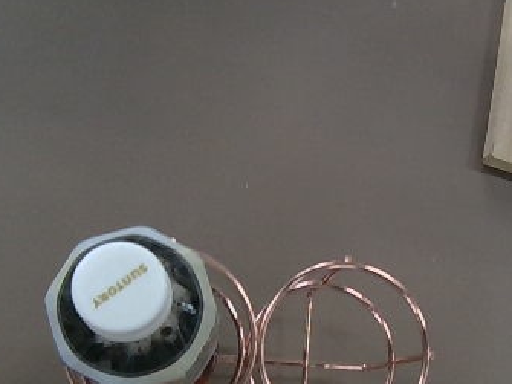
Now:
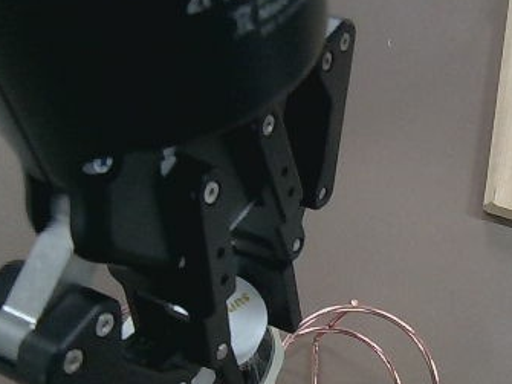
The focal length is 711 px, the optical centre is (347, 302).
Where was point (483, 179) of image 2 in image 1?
[483, 133]
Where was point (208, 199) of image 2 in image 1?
moved
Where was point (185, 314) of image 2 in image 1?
moved
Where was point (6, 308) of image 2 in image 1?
moved
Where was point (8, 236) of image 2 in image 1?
[38, 182]
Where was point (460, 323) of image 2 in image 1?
[459, 270]
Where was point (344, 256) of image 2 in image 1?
[348, 205]
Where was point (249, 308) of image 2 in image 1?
moved
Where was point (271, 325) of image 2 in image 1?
moved
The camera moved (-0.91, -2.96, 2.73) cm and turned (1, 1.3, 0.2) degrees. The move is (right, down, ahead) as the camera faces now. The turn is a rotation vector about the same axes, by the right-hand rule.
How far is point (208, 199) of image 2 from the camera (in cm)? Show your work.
In image 1: it moved, so can't triangulate
Depth: about 18.4 cm
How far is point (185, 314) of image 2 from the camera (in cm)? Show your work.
In image 1: it moved, so can't triangulate
Depth: about 21.4 cm
